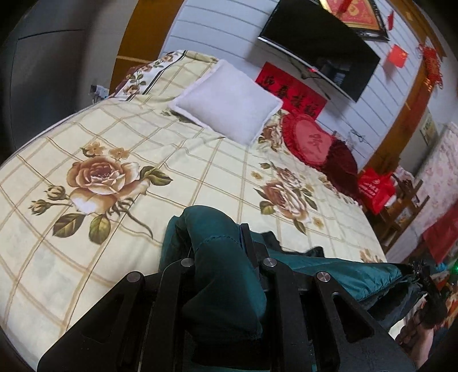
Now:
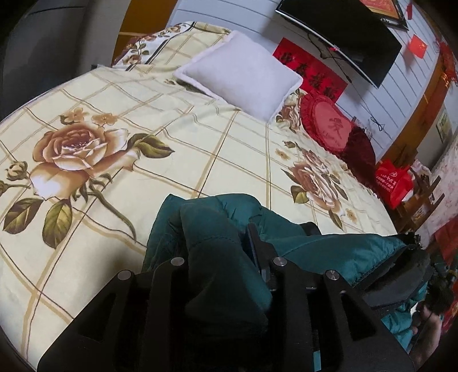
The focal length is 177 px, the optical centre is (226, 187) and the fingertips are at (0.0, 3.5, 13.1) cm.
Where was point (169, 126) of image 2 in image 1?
[168, 160]
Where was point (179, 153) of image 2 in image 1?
[176, 181]
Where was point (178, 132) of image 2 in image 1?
[175, 164]
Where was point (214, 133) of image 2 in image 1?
[202, 162]
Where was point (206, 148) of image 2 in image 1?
[195, 175]
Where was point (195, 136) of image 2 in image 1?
[187, 166]
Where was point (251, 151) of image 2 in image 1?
[230, 175]
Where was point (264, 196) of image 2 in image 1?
[236, 210]
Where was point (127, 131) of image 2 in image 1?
[137, 164]
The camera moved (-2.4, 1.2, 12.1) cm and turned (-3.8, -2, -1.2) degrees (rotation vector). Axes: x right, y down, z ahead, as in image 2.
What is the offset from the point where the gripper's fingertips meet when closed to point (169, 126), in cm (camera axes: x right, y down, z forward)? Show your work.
Match in image 1: (168, 160)
Lens distortion: too large to triangulate
Depth by eye ≈ 29.5 cm
Right of the camera ≈ -10.4 cm
Down from the camera ≈ -11.0 cm
From the fingertips = (right, down, depth) - fingertips = (-10.4, -11.0, 29.5) - (0.0, 3.5, 13.1) = (-10.4, -14.5, 16.4) cm
Would the fingertips close on that exact spot? no
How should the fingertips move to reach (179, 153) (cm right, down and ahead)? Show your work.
Match in image 1: (176, 181)
Lens distortion: too large to triangulate
Depth by eye ≈ 26.1 cm
Right of the camera ≈ -7.3 cm
Down from the camera ≈ -5.2 cm
From the fingertips = (right, down, depth) - fingertips = (-7.3, -5.2, 26.1) - (0.0, 3.5, 13.1) = (-7.3, -8.7, 13.0) cm
Would the fingertips close on that exact spot? no
